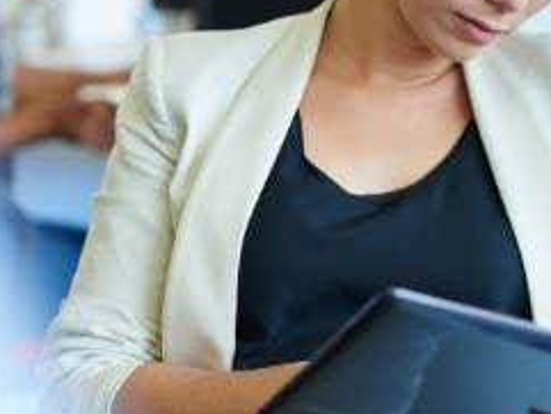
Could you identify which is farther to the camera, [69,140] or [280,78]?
[69,140]

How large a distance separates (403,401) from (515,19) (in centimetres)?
27

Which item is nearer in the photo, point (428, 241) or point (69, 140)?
point (428, 241)

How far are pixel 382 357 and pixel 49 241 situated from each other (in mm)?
1545

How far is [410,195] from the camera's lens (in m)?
1.27

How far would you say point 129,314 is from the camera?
1.29m

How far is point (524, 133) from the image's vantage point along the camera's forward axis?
4.21 feet

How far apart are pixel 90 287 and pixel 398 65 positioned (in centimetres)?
27

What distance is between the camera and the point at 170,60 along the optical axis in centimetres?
130

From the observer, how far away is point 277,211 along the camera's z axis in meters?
1.27

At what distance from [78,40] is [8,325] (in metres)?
1.34

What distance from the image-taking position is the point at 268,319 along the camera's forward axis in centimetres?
128

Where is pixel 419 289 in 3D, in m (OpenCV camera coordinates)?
(0.10, 0.06, 1.26)

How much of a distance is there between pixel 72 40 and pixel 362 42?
106 inches

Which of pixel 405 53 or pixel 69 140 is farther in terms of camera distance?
pixel 69 140

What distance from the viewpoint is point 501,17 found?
119 centimetres

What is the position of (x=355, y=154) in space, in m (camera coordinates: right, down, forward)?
(0.06, -0.04, 1.30)

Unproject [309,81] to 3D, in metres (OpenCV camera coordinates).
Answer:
(0.02, -0.09, 1.32)

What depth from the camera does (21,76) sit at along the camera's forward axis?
291cm

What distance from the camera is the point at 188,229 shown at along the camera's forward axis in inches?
49.8

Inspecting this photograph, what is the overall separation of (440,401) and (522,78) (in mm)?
313
